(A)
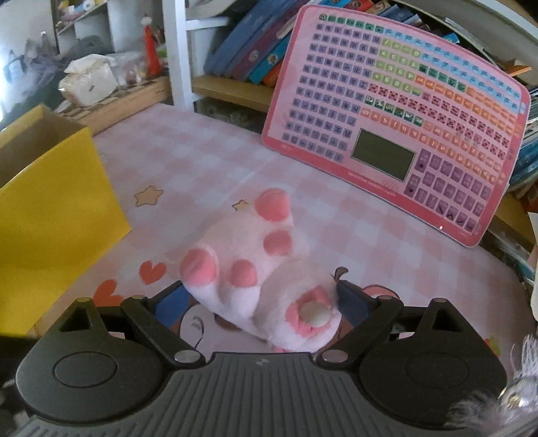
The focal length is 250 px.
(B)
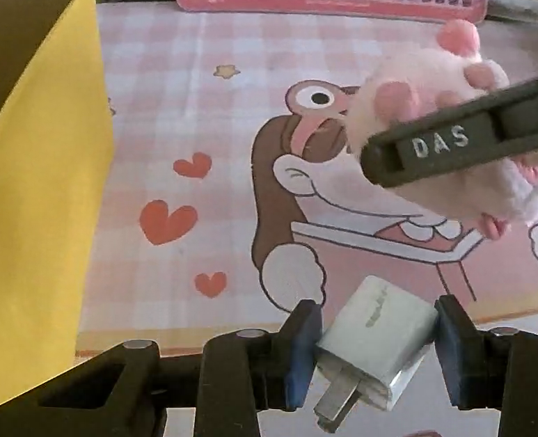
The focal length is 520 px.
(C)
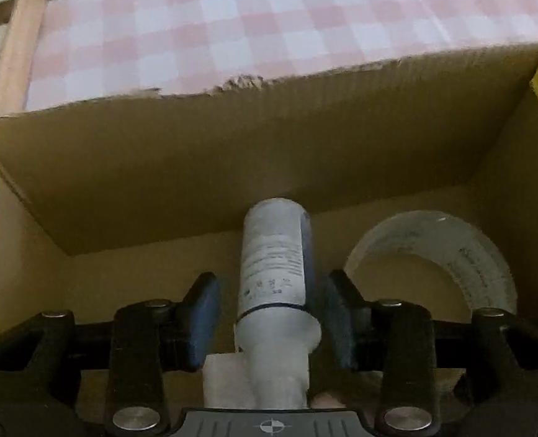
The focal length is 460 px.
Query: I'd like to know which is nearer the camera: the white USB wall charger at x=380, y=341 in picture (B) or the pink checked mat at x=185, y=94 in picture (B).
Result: the white USB wall charger
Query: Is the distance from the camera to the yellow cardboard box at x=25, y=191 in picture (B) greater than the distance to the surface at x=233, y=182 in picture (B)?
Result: No
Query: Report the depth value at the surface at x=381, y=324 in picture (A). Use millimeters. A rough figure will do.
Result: Approximately 71 mm.
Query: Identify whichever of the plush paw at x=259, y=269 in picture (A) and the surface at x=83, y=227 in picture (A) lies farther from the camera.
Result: The surface at x=83, y=227 in picture (A) is further away.
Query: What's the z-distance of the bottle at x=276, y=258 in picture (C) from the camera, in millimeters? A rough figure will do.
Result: 193 mm.
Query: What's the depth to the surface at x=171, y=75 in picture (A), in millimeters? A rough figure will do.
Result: Approximately 392 mm.
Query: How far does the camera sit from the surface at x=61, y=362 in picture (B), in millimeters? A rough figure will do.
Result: Approximately 218 mm.
